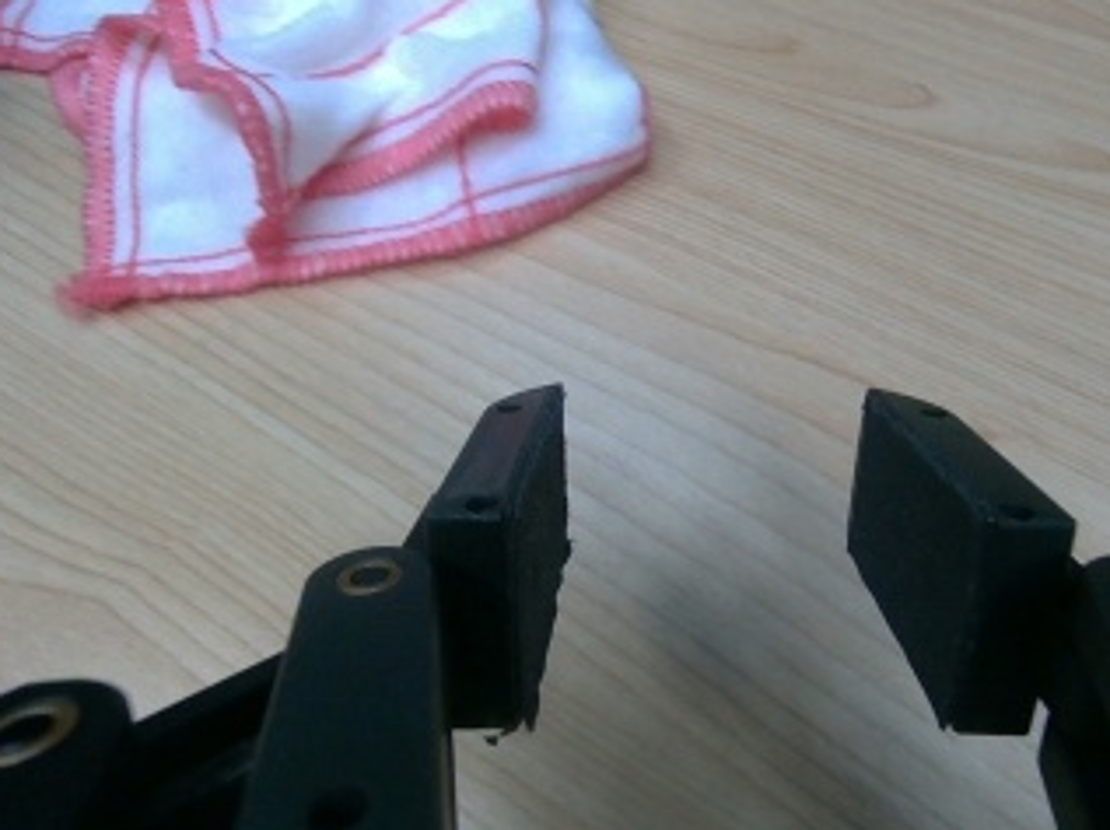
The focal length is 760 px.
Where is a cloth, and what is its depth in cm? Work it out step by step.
Pixel: (316, 127)
Opposite edges: (85, 152), (646, 152)
Span in the image = 646 - 85 = 561 px
True span ≈ 13.4 cm
Distance from the camera = focal length · true span / span in the image = 760 · 13.4 / 561 = 18.2 cm
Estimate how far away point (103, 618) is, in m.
0.137
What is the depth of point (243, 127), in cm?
15.6
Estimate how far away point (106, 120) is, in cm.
18.0
